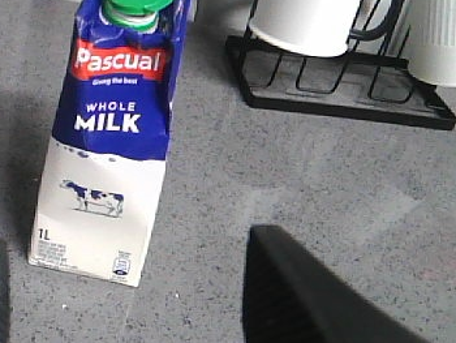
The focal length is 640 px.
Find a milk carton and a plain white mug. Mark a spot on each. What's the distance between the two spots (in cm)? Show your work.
Milk carton: at (111, 129), depth ~ 35.3 cm
Plain white mug: at (452, 48), depth ~ 61.4 cm
Gap in the image plane ~ 32.0 cm
Depth gap = 61.4 - 35.3 = 26.1 cm
Distance = sqrt(gap in the image plane**2 + depth gap**2) = sqrt(32.0**2 + 26.1**2) = 41.3 cm
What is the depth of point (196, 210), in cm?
50.1
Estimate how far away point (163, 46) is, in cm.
33.5
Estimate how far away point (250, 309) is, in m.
0.11
